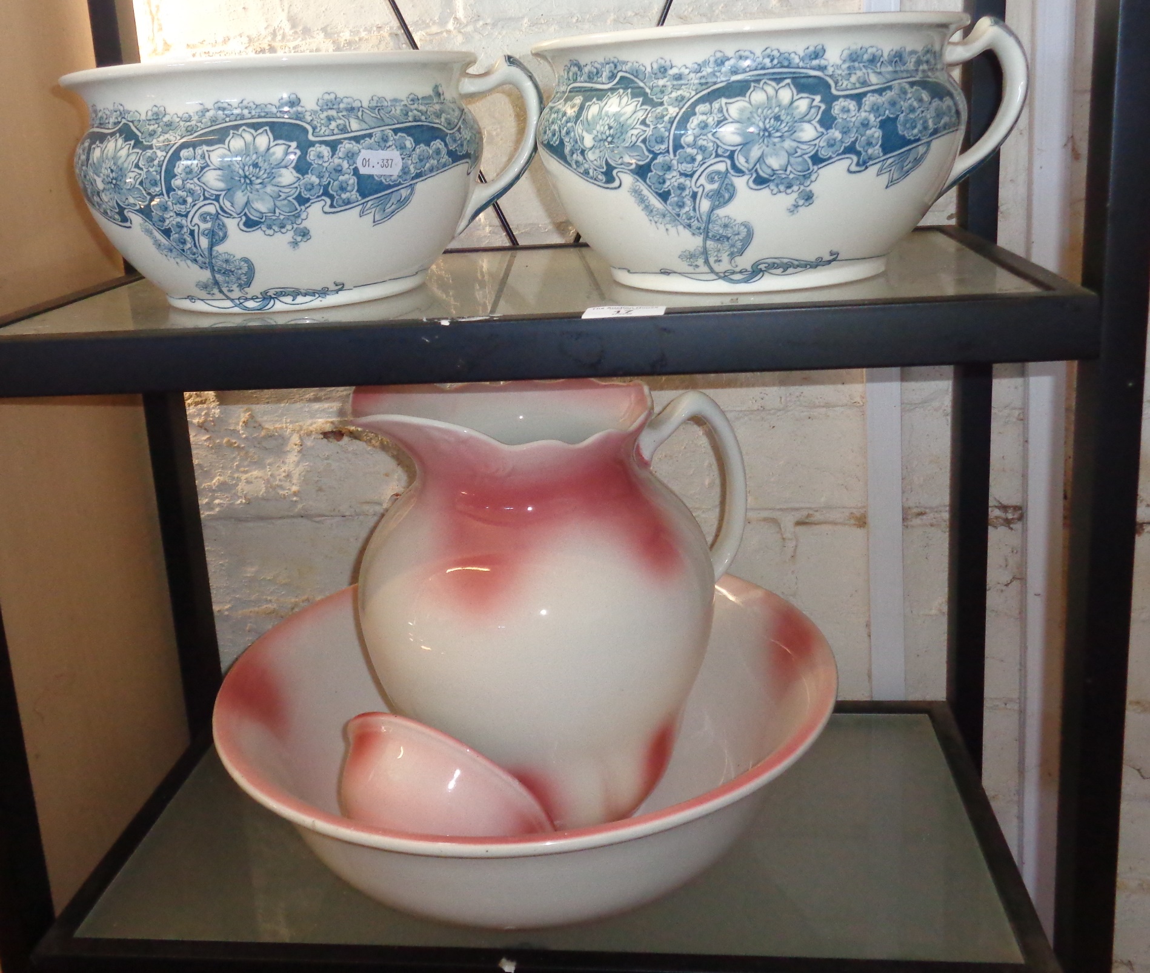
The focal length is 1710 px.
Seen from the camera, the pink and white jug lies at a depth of 102.4 cm.
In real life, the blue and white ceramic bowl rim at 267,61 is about 22.2 cm long.
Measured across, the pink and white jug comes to 27.3 cm.
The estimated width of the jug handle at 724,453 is 6.3 cm.
